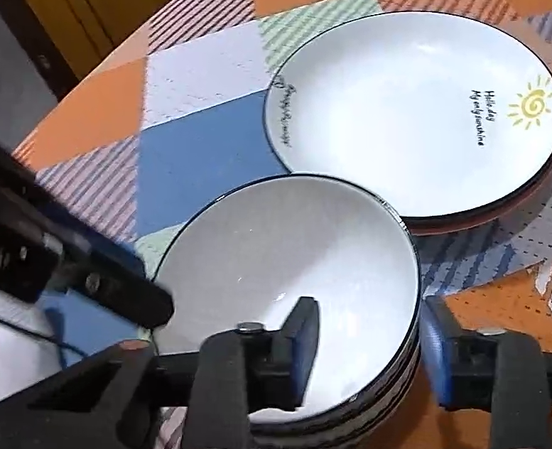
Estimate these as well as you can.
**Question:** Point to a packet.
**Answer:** This photo doesn't show any packet.

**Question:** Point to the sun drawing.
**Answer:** (533, 106)

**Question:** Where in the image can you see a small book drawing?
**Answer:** I can't tell, because I don't see any small book drawing.

